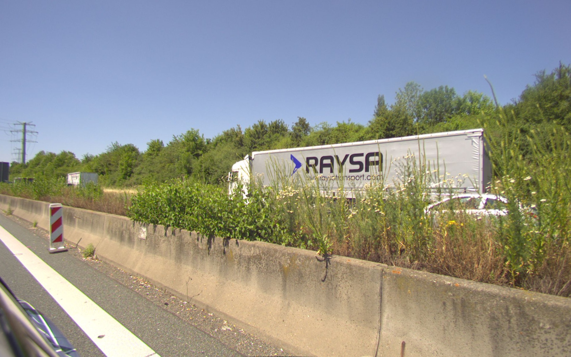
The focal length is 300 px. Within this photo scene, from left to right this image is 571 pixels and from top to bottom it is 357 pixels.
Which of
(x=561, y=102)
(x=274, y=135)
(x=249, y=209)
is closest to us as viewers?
(x=249, y=209)

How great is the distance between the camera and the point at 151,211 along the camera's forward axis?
5.02 metres

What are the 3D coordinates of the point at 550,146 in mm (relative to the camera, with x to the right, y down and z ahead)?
(2122, -237, 2333)

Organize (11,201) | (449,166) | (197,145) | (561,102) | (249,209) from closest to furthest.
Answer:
(449,166)
(249,209)
(11,201)
(561,102)
(197,145)

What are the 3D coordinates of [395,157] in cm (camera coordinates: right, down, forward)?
(115, -20, 299)

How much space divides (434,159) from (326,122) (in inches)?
1354

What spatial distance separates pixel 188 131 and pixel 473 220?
55.7 meters

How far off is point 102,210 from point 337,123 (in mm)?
29489

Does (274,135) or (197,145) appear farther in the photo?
(197,145)

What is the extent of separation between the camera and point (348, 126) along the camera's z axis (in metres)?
33.0

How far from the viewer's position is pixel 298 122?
35701 mm

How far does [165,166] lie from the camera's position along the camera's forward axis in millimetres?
54602

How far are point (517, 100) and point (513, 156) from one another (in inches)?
1115

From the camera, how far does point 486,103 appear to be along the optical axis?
31760 mm

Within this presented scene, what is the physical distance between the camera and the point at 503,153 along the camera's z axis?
7.10ft

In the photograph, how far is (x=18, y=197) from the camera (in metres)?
13.3

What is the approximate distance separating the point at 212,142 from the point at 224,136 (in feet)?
10.7

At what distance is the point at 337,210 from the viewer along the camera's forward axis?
3.93 meters

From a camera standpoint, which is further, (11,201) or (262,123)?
(262,123)

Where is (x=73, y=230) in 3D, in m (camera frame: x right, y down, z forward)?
(-5.21, 1.29, 7.42)

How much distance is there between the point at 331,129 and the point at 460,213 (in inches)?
1202

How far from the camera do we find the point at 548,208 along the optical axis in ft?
6.58

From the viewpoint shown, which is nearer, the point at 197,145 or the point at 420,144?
the point at 420,144
